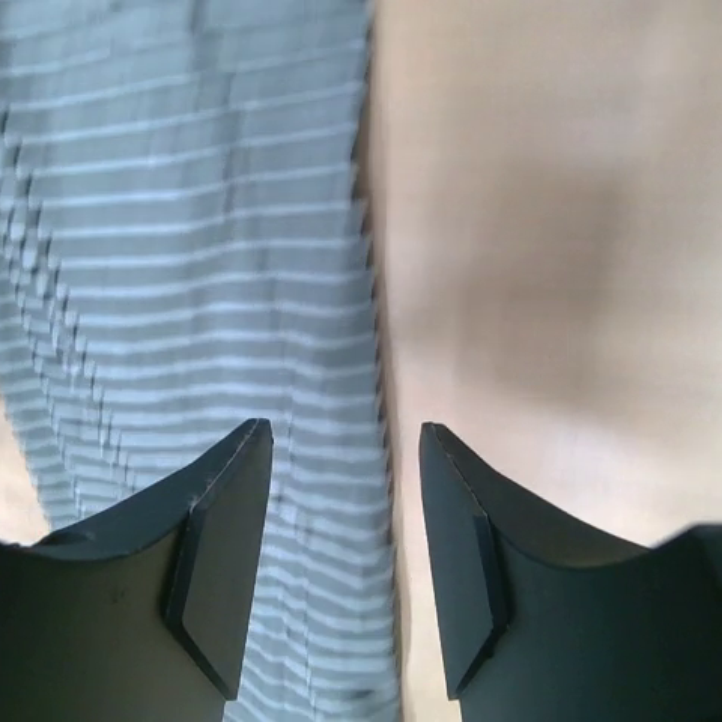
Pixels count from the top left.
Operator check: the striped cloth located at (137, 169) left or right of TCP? left
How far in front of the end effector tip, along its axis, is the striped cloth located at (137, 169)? 0.09 m
